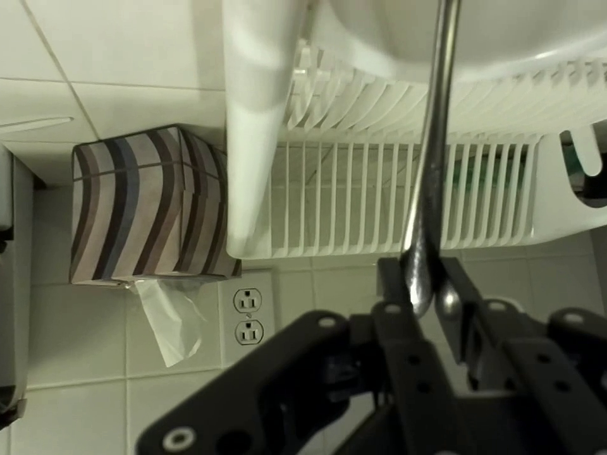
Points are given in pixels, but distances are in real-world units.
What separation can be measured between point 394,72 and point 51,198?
53.5 centimetres

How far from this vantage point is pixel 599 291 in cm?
70.2

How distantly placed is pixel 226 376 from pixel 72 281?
38.0 centimetres

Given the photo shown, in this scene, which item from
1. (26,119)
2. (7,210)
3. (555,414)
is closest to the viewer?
(555,414)

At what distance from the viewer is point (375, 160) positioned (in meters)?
0.46

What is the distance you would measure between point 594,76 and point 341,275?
0.38 metres

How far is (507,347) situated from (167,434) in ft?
0.23

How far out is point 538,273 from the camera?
26.84 inches

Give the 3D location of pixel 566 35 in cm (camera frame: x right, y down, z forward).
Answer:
(8.2, -6.0, 13.9)

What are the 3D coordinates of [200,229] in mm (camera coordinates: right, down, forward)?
(-93, 1, 427)

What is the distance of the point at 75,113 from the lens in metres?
0.40

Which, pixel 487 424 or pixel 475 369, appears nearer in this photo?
pixel 487 424

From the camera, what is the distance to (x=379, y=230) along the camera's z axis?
0.46m

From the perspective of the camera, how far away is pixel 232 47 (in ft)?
0.35

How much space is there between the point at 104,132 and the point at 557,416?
1.440ft

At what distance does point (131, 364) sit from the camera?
54.7cm

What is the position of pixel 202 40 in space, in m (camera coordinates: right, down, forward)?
(-0.064, -0.121, 0.304)

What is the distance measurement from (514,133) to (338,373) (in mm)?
392

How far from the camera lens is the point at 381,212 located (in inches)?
18.33

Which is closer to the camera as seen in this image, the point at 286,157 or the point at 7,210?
the point at 286,157

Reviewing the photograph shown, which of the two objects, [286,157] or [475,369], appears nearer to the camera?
[475,369]

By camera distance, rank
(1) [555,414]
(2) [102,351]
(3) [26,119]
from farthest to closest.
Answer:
(2) [102,351] > (3) [26,119] > (1) [555,414]

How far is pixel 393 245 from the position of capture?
0.47 metres
